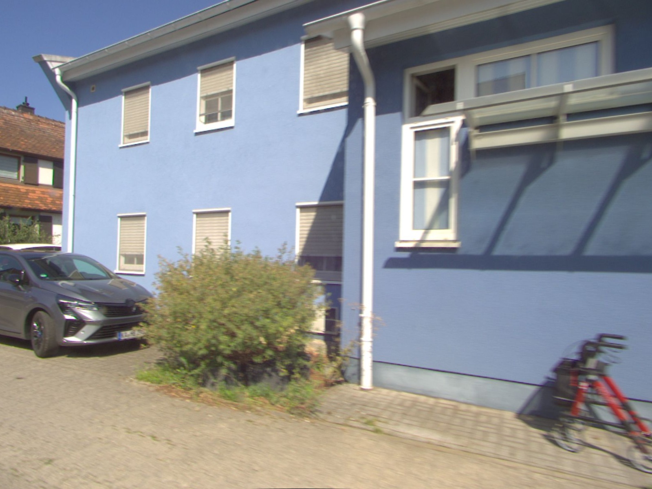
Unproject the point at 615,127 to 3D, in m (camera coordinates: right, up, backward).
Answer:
(2.50, 0.97, -3.66)

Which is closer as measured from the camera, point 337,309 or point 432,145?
point 432,145

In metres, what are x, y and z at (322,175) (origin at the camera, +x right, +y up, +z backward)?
(-0.06, 1.08, -6.60)

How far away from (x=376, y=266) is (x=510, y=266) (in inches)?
52.9

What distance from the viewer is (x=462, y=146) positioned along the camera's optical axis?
435cm

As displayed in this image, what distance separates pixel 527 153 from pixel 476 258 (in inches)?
41.9

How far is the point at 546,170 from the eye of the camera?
387cm

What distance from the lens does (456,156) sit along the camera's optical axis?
4.36 m

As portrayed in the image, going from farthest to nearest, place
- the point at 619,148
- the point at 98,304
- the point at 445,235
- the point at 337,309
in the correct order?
1. the point at 337,309
2. the point at 98,304
3. the point at 445,235
4. the point at 619,148

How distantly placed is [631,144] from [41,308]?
6915 millimetres

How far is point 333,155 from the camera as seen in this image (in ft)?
21.4

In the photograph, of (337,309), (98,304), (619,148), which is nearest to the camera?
(619,148)

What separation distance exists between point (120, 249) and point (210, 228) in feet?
9.07

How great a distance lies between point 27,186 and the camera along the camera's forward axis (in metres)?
16.1

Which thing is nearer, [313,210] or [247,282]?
[247,282]

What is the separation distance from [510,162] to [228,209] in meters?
5.01

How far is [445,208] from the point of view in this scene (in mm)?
4454

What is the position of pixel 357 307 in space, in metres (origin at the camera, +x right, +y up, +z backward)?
(0.35, -0.67, -4.44)

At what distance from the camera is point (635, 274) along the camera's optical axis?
11.7 ft

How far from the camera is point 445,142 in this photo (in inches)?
176

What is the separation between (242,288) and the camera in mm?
4110

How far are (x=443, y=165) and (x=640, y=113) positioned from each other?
1670 millimetres
